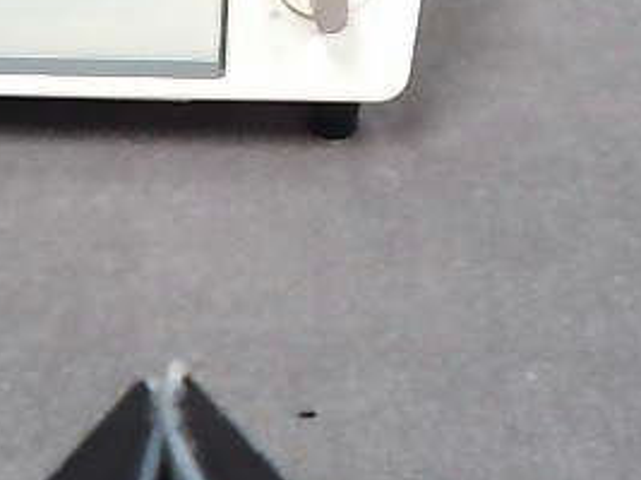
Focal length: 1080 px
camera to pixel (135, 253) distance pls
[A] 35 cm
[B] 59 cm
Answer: A
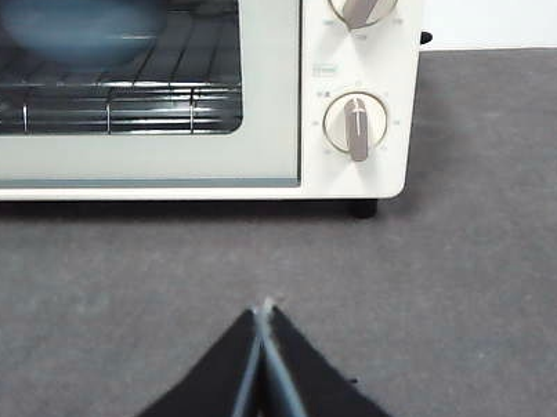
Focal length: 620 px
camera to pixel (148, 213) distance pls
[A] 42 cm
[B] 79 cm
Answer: A
